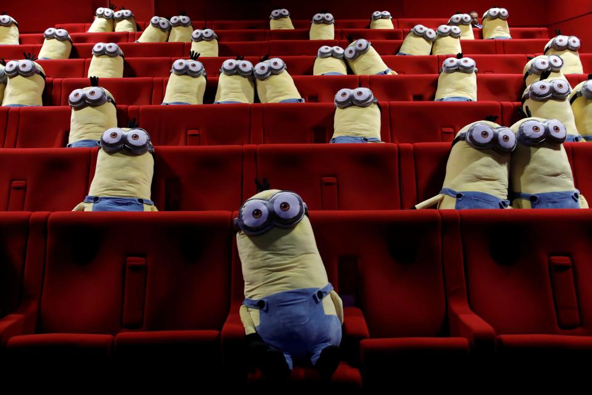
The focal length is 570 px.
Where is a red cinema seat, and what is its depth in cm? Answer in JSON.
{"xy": [333, 174], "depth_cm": 405.8}
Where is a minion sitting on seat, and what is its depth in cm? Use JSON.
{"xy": [356, 116], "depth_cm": 457.5}
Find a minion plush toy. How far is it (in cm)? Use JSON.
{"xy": [286, 287], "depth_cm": 293.0}
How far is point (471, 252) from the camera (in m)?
3.246
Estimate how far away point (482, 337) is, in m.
2.807
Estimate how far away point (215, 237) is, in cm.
324.6
